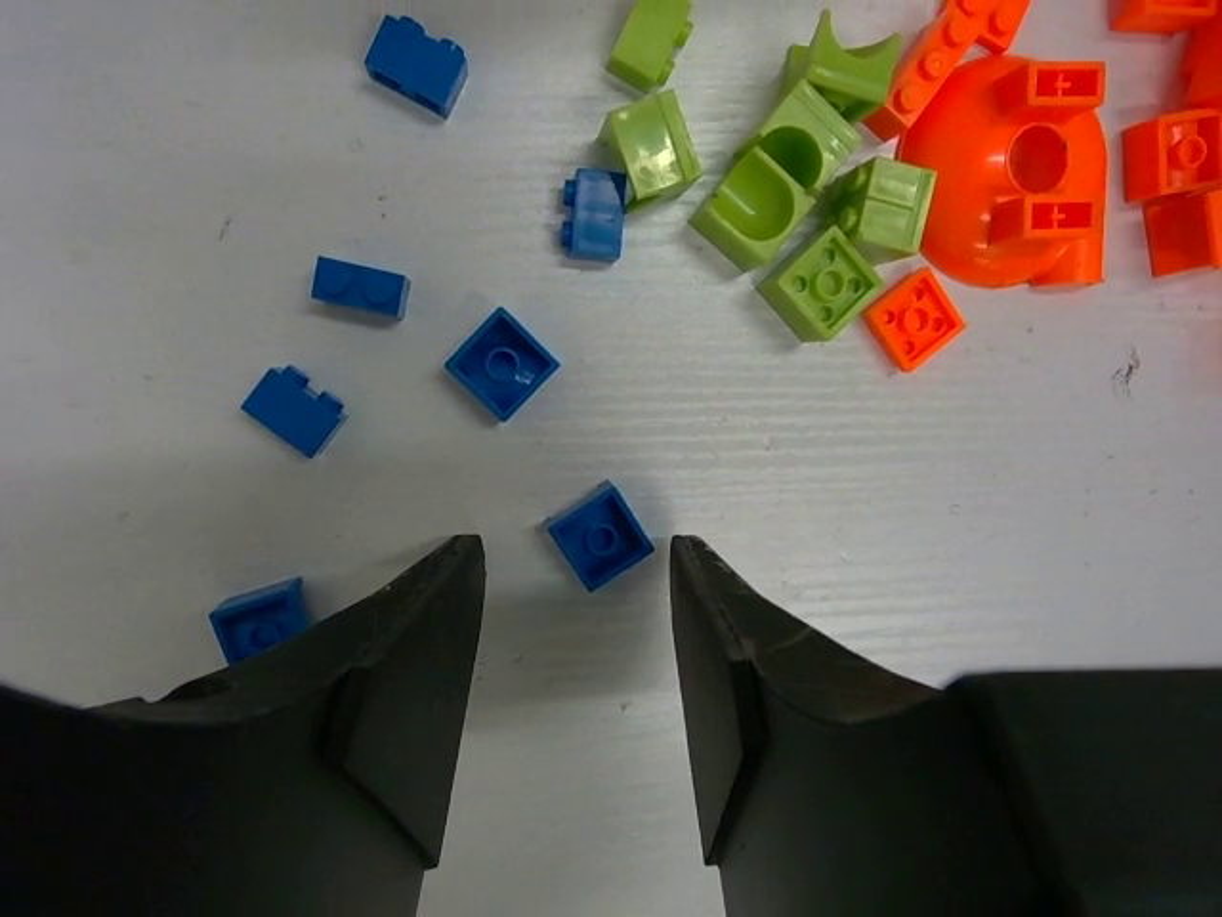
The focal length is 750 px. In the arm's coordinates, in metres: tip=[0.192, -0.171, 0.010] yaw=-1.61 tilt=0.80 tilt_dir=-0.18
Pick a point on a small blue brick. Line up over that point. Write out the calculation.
Small blue brick: pixel (503, 363)
Going straight down, the gripper lands at: (586, 550)
Error right in the image ~ -0.015 m
Error up in the image ~ 0.036 m
Image right, in the arm's axes = (cos(yaw), sin(yaw)) = (cos(-1.61), sin(-1.61)) = (-0.039, -0.999)
Image up, in the arm's axes = (-sin(yaw), cos(yaw)) = (0.999, -0.039)
Move = error right * image right + error up * image up = -0.015 * (-0.039, -0.999) + 0.036 * (0.999, -0.039) = (0.037, 0.014) m
New position = tip + move = (0.192, -0.171) + (0.037, 0.014) = (0.229, -0.157) m
Distance to move = sqrt(0.037**2 + 0.014**2) = 0.040 m
Lined up to begin with (within 0.02 m)? 0.040 >= 0.02, so no
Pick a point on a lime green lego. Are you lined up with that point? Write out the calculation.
Lime green lego: pixel (821, 287)
Going straight down, the gripper lands at: (586, 550)
Error right in the image ~ 0.046 m
Error up in the image ~ 0.051 m
Image right, in the arm's axes = (cos(yaw), sin(yaw)) = (cos(-1.61), sin(-1.61)) = (-0.039, -0.999)
Image up, in the arm's axes = (-sin(yaw), cos(yaw)) = (0.999, -0.039)
Move = error right * image right + error up * image up = 0.046 * (-0.039, -0.999) + 0.051 * (0.999, -0.039) = (0.049, -0.048) m
New position = tip + move = (0.192, -0.171) + (0.049, -0.048) = (0.241, -0.219) m
Distance to move = sqrt(0.049**2 + (-0.048)**2) = 0.069 m
Lined up (within 0.02 m)? 0.069 >= 0.02, so no
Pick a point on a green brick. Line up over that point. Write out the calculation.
Green brick: pixel (646, 134)
Going straight down, the gripper lands at: (586, 550)
Error right in the image ~ 0.010 m
Error up in the image ~ 0.076 m
Image right, in the arm's axes = (cos(yaw), sin(yaw)) = (cos(-1.61), sin(-1.61)) = (-0.039, -0.999)
Image up, in the arm's axes = (-sin(yaw), cos(yaw)) = (0.999, -0.039)
Move = error right * image right + error up * image up = 0.010 * (-0.039, -0.999) + 0.076 * (0.999, -0.039) = (0.076, -0.013) m
New position = tip + move = (0.192, -0.171) + (0.076, -0.013) = (0.268, -0.184) m
Distance to move = sqrt(0.076**2 + (-0.013)**2) = 0.077 m
Lined up to begin with (within 0.02 m)? 0.077 >= 0.02, so no
